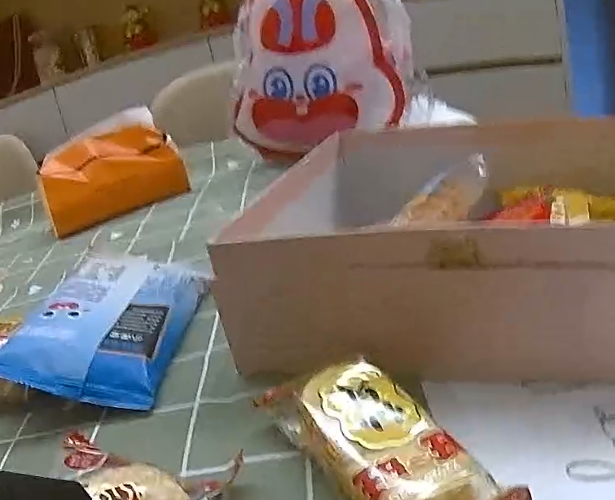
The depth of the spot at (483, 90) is 1.422 m.
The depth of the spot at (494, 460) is 0.195 m.
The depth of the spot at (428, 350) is 0.243 m.
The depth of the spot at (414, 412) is 0.196 m.
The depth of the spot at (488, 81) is 1.414 m.
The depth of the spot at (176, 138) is 1.216 m.
